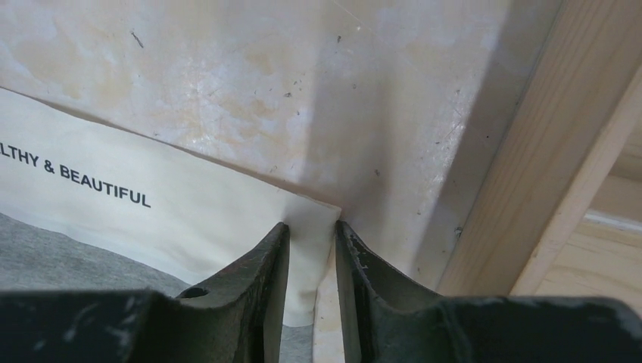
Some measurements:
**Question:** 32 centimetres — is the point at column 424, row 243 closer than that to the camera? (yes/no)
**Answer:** Yes.

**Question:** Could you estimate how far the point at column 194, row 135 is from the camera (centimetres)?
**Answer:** Approx. 14.6 centimetres.

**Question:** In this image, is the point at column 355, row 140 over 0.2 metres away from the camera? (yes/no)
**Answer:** No.

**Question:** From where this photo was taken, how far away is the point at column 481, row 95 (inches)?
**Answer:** Approx. 4.7 inches.

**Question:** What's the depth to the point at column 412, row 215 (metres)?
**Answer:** Approx. 0.142 metres.

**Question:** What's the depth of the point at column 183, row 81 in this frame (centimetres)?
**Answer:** Approx. 13.7 centimetres.

